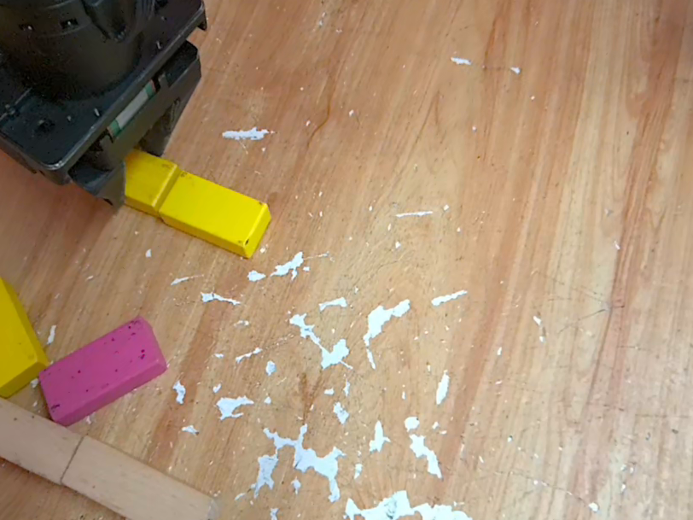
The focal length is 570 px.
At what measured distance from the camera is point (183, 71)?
0.902ft

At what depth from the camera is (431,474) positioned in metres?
0.272

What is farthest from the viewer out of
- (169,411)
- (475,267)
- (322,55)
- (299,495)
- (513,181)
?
(322,55)

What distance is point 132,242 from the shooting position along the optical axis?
13.26 inches

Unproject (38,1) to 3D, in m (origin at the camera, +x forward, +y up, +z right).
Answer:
(0.219, 0.088, -0.114)

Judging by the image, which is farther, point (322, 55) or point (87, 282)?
point (322, 55)

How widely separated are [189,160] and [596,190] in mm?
239

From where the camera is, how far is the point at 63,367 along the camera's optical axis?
0.290 metres

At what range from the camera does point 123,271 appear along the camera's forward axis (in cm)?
32.9

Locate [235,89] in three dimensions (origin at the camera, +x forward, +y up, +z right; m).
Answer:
(0.381, 0.100, -0.072)

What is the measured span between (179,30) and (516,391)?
223mm

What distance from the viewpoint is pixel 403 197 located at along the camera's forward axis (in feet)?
1.113

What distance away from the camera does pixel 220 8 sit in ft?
1.348

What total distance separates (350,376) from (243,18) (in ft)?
0.808

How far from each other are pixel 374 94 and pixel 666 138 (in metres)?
0.170

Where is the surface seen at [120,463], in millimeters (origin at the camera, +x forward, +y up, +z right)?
(267, -94, -111)

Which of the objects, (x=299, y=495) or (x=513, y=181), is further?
(x=513, y=181)

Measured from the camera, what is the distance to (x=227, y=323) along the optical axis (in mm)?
312

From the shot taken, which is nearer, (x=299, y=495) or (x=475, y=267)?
(x=299, y=495)

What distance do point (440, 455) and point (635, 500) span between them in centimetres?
9.0

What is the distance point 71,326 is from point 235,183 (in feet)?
0.403

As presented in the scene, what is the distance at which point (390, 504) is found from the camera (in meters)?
0.267

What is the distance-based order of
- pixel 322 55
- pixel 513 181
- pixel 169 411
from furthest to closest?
pixel 322 55 > pixel 513 181 > pixel 169 411
